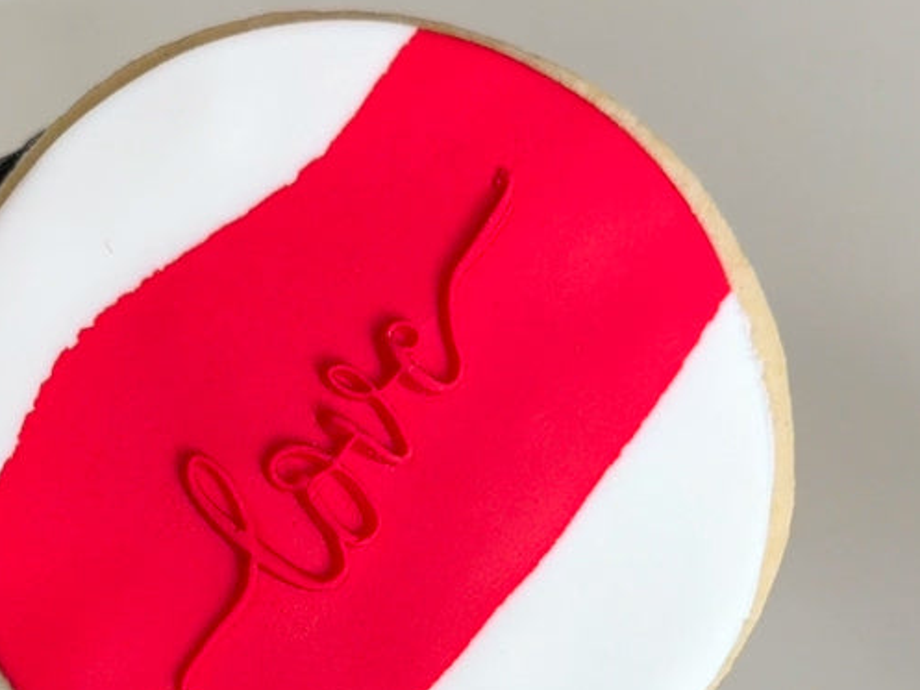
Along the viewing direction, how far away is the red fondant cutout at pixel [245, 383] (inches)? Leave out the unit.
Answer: 11
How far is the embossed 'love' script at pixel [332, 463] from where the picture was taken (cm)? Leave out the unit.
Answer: 28
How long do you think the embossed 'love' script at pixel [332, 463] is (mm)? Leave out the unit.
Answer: 53
